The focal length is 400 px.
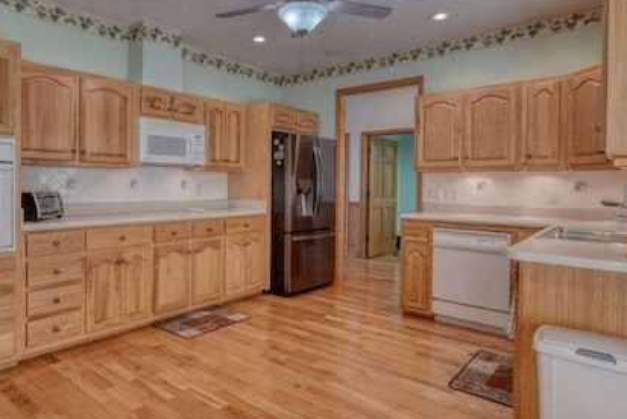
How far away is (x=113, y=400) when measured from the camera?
2.09 meters

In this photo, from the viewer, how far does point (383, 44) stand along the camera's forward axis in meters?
4.29

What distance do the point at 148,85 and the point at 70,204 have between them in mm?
1239

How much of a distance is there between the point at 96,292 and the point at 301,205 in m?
2.23

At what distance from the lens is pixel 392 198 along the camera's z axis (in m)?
7.42

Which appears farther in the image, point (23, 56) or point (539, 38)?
point (539, 38)

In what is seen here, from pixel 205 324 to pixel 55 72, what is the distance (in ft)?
7.53

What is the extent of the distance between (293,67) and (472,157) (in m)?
2.47

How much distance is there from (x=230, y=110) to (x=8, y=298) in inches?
103

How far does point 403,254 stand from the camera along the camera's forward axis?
3928mm

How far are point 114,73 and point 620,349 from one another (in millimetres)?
3891

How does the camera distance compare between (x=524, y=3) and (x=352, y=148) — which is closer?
(x=524, y=3)

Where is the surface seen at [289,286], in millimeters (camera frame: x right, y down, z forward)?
(-292, 790, 4236)

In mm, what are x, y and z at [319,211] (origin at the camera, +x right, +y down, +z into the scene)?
(26, 14, 4533)

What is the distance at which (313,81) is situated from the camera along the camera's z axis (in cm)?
523

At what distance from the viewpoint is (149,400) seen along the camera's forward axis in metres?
2.12

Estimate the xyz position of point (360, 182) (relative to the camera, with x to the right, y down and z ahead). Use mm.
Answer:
(675, -436, 6495)

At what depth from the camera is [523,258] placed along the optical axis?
6.12 ft

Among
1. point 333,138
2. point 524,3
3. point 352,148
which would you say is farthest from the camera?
point 352,148

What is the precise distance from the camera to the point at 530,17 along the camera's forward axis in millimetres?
3740

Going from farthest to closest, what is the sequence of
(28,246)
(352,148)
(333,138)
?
(352,148) → (333,138) → (28,246)

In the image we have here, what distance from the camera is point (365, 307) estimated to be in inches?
159

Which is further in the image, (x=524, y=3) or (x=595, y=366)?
(x=524, y=3)
